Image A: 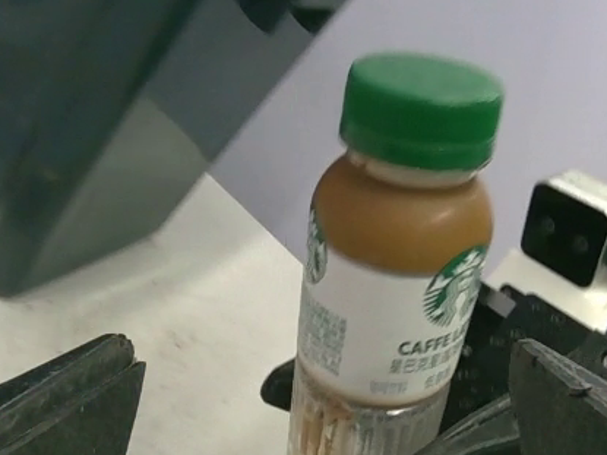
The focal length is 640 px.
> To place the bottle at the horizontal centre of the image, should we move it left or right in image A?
left
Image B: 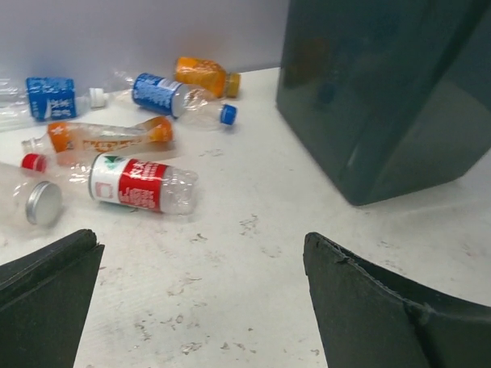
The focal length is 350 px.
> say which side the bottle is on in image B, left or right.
left
